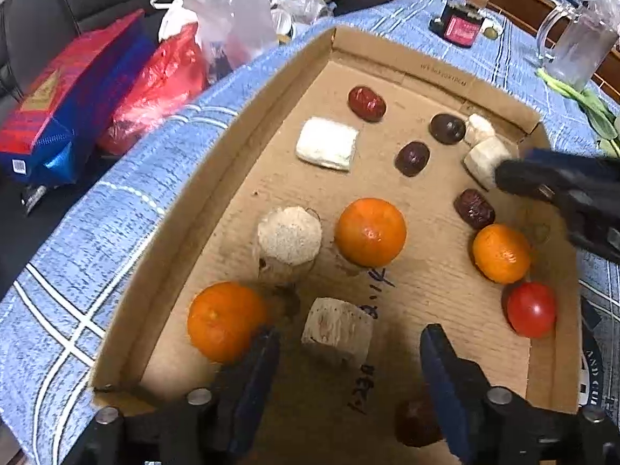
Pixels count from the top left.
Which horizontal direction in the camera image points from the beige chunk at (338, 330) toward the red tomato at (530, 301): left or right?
right
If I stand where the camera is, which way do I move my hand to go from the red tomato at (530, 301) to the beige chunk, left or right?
left
